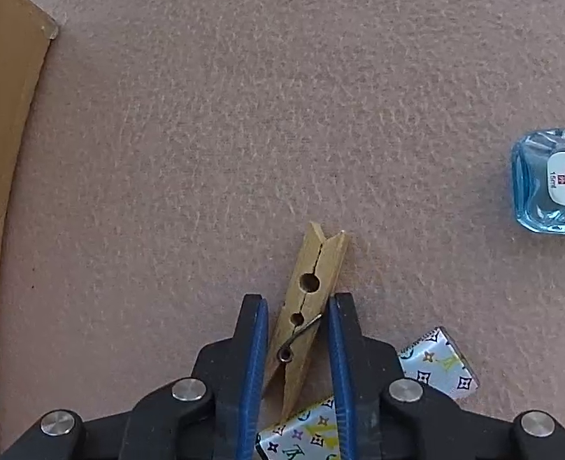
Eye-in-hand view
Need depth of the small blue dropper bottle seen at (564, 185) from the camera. 3.9 inches
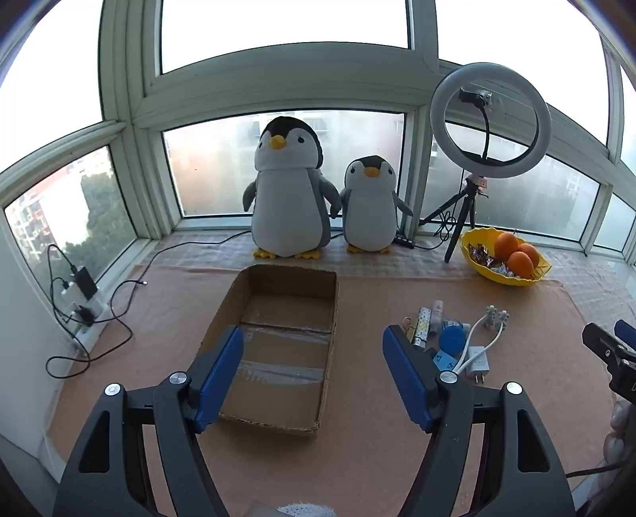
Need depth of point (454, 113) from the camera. 15.1 inches
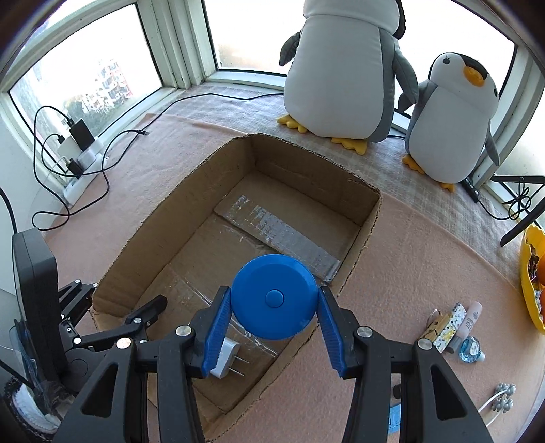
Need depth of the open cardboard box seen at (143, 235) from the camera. 6.9 inches
